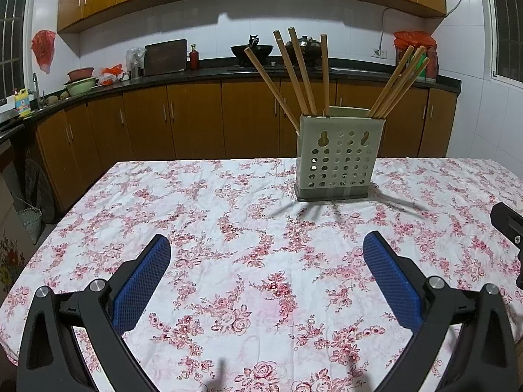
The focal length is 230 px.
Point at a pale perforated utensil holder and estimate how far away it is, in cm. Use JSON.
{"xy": [337, 147], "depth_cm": 33.6}
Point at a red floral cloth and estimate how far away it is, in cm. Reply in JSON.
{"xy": [266, 308], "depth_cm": 20.6}
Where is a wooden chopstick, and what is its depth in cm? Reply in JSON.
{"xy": [304, 110], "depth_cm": 30.8}
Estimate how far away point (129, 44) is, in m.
1.70
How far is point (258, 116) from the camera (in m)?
1.51
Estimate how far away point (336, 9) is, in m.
1.65
